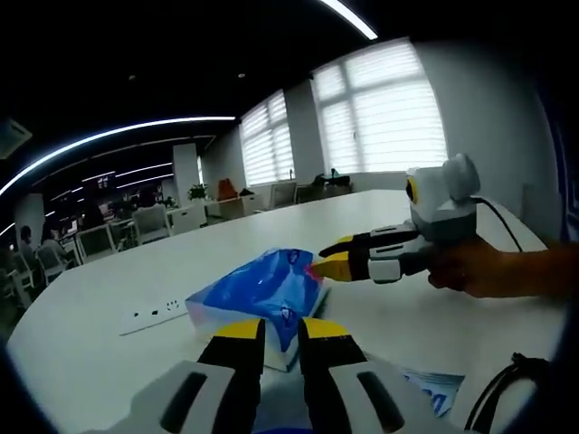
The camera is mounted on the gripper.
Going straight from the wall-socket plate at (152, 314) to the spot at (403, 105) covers 2.62 meters.
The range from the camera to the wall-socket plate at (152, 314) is 0.20 meters.
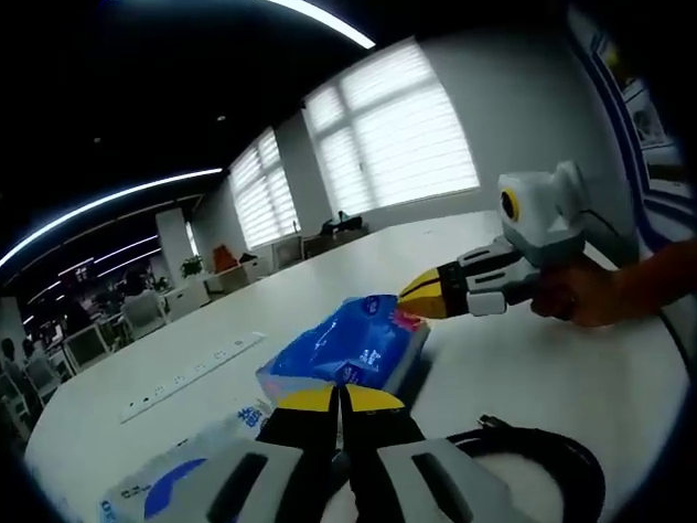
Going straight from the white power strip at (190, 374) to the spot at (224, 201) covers 5.61 meters.
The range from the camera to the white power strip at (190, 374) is 0.28 meters.
